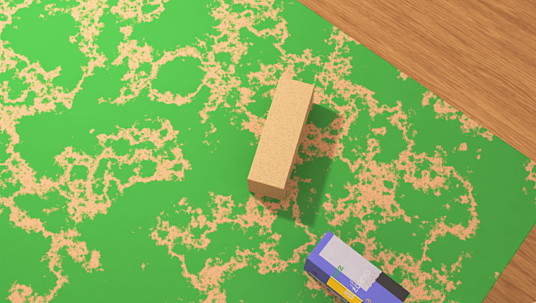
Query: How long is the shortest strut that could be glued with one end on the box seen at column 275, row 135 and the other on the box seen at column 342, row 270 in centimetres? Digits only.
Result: 8
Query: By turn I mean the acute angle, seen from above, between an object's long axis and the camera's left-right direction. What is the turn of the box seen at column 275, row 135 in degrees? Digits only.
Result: 74
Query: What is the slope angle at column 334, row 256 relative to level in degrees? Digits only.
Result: 0
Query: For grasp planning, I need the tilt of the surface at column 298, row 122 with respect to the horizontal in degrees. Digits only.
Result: 0
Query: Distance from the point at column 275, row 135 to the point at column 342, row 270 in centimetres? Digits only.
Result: 20
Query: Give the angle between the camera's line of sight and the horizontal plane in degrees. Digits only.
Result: 70
